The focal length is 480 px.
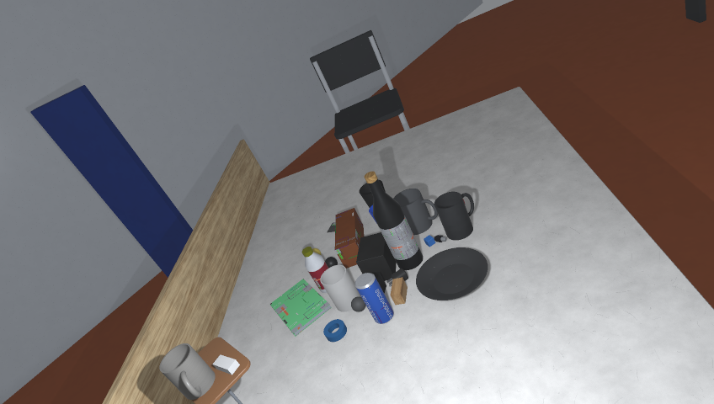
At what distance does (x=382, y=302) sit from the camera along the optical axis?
115.9 centimetres

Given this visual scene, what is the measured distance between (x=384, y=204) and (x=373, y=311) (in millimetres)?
271

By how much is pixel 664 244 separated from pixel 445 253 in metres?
1.07

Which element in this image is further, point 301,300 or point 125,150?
point 125,150

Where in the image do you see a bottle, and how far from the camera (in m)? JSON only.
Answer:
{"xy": [394, 225], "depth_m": 1.240}

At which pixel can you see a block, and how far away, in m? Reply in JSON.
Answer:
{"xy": [226, 364], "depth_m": 0.923}

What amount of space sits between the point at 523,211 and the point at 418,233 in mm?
306

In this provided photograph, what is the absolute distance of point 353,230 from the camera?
145.0 cm

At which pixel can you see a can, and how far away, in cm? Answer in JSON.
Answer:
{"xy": [374, 298], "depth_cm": 114.3}

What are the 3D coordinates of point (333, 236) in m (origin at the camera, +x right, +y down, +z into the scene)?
(-0.078, 0.118, 1.614)

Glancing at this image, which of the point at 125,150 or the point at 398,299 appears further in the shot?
the point at 125,150

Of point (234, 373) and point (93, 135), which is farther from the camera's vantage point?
point (93, 135)

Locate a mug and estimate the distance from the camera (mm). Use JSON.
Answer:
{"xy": [455, 215], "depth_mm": 1288}

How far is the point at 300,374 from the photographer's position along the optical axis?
1167 mm

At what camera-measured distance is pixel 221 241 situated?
1638 millimetres

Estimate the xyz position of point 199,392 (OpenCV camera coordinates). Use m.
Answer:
(-0.287, 0.347, 0.867)

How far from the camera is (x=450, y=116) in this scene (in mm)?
2001

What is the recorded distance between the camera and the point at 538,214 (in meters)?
1.28

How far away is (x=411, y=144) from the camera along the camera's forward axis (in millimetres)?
1942

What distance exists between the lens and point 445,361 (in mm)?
1026

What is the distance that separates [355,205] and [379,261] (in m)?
0.47
